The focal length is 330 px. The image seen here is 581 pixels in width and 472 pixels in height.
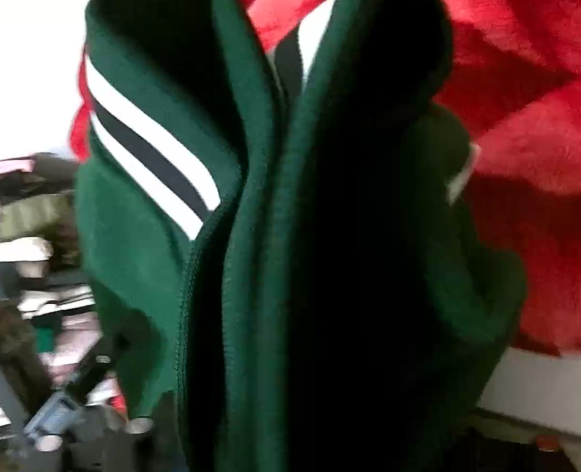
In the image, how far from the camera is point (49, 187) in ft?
4.800

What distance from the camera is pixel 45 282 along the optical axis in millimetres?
1267

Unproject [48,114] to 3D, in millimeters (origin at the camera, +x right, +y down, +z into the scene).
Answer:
(-950, -517, 964)

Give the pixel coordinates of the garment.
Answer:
[326,289]

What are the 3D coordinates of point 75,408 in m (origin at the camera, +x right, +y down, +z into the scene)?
(-0.235, 0.175, 0.257)

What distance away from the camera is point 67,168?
1.463 meters

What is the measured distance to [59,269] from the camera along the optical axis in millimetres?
1394

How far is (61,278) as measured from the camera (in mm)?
1331

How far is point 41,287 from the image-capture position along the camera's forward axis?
4.110 ft

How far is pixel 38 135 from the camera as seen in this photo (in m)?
1.063

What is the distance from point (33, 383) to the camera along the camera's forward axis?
234 mm
